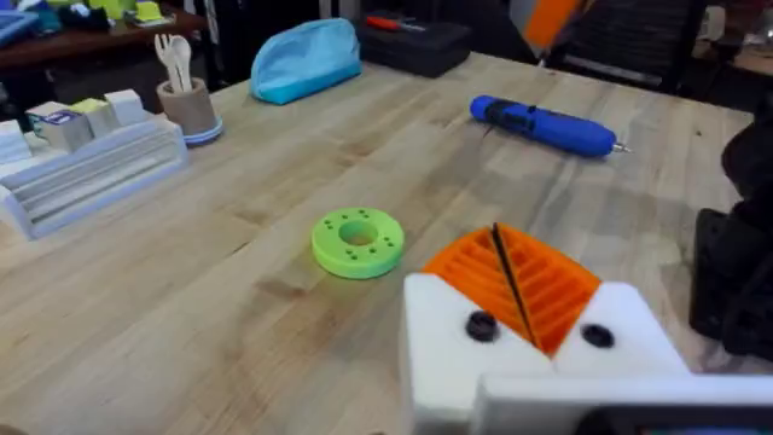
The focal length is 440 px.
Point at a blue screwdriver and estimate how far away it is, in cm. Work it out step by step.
Location: (545, 125)
Edge pixels: (469, 105), (627, 150)
Size in pixels = sqrt((627 - 469)^2 + (150 - 105)^2) = 164 px
Real size ≈ 23.0 cm
Depth = focal length * real size / size in pixels = 440 * 23.0 / 164 = 61.7 cm
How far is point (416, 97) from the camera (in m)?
0.74
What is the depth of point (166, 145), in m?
0.52
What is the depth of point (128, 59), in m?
2.80
